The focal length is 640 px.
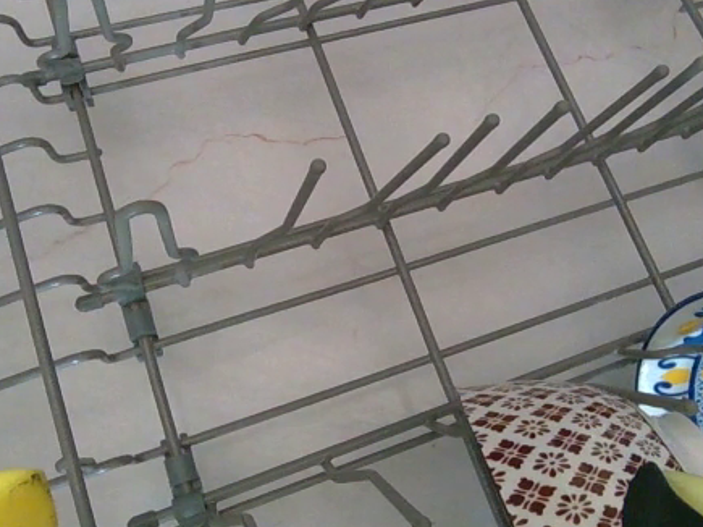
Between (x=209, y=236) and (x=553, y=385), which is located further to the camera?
(x=209, y=236)

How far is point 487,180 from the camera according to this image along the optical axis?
1.004 ft

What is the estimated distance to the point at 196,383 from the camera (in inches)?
10.71

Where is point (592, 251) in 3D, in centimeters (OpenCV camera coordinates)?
(12.1, -0.6, 32.1)

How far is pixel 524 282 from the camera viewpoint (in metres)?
0.311

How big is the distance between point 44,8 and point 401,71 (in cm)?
18.7

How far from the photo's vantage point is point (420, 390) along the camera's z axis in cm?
28.7

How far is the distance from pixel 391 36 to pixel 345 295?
5.85 inches

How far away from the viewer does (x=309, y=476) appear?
0.873 ft

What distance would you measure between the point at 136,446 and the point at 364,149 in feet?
0.576

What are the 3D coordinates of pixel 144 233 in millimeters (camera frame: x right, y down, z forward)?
(-94, -14, 287)

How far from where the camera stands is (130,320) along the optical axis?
25.3cm

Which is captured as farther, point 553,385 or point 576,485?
point 553,385

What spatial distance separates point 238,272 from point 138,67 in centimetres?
12.0

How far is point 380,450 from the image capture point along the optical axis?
0.274 metres

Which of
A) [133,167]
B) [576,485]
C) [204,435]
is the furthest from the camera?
[133,167]

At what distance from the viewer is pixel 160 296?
284 millimetres

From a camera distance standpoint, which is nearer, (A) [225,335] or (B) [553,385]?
(B) [553,385]

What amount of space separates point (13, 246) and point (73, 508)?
0.105 metres

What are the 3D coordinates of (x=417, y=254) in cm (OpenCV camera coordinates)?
(3.2, -0.4, 30.7)

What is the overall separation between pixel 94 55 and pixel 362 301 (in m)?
0.181

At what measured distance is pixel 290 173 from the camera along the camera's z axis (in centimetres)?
31.0

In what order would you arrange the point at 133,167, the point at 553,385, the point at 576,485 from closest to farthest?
the point at 576,485 < the point at 553,385 < the point at 133,167
